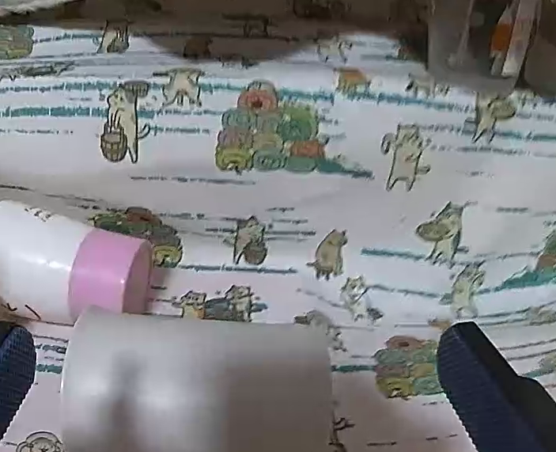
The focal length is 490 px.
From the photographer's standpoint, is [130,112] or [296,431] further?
[130,112]

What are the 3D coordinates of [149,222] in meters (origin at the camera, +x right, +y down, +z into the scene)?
(-0.094, -0.002, 0.351)

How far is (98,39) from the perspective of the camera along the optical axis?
0.374m

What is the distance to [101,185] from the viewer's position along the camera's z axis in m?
0.324

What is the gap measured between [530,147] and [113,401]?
343 mm

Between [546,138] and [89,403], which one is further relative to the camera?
[546,138]

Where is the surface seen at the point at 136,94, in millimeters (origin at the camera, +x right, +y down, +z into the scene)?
(-94, -87, 307)

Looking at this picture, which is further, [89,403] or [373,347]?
[373,347]

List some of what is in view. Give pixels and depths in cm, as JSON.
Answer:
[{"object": "white mug", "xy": [198, 395], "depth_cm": 18.5}, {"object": "cat-print cloth", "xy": [396, 205], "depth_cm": 36.3}, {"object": "pink cap", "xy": [112, 273], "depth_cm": 27.3}]

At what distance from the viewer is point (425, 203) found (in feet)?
1.197

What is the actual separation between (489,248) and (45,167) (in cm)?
35.4

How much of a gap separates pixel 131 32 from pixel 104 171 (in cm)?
14.3

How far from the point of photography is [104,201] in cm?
33.3

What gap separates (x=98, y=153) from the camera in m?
0.312

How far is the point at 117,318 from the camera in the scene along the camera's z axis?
0.206 meters

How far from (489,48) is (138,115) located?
0.813 feet

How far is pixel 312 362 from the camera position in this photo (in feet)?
0.655

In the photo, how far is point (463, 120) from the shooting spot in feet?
1.090
